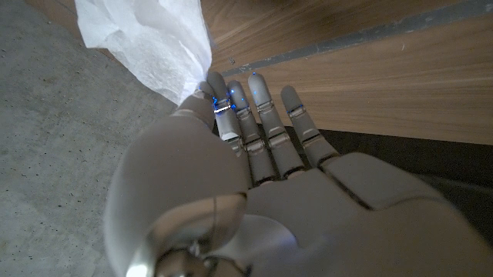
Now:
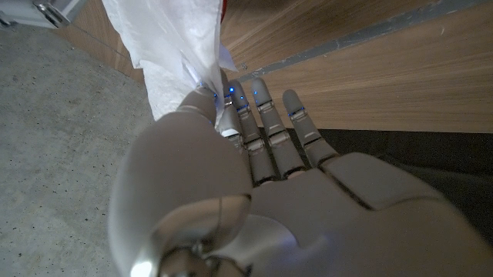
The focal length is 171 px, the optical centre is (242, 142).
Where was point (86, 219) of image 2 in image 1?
[59, 206]
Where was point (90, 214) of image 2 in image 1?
[64, 200]
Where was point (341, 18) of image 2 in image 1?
[320, 24]
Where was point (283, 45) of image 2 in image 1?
[268, 44]
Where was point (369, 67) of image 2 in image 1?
[344, 72]
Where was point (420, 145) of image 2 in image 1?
[386, 147]
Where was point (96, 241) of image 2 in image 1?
[70, 229]
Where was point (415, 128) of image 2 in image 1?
[382, 132]
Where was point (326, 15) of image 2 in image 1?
[307, 21]
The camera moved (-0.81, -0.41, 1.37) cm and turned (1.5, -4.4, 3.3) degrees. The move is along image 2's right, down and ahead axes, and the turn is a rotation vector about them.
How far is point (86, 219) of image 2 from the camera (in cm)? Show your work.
Same point in image 1: (59, 206)
Lens distortion: small, but non-square pixels can throw off triangulation
Depth ≈ 71.0 cm
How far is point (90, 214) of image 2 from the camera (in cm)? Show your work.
Same point in image 1: (64, 200)
Lens distortion: small, but non-square pixels can throw off triangulation
Depth ≈ 71.7 cm
